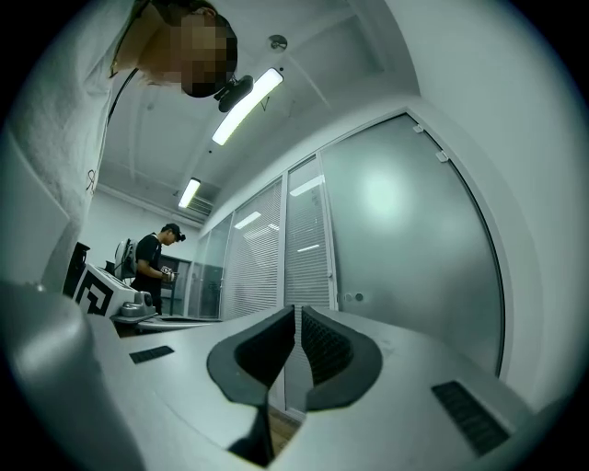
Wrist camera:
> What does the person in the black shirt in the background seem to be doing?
They are standing and looking down at something held in their hands, though exactly what the task is isn't clear.
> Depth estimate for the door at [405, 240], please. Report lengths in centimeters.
60.0 centimetres
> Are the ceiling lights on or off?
They're on.
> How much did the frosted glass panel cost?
Can't tell from the photo.
